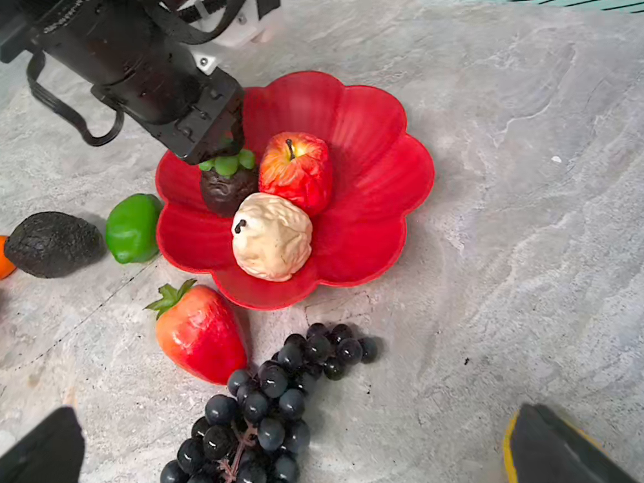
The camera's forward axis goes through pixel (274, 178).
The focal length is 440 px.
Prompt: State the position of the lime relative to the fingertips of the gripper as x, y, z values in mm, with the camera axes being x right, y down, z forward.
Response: -147, -9, 298

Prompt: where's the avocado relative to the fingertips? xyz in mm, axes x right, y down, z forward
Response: -218, 3, 298

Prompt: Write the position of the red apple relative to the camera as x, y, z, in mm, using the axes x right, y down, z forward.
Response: 1, -7, 372

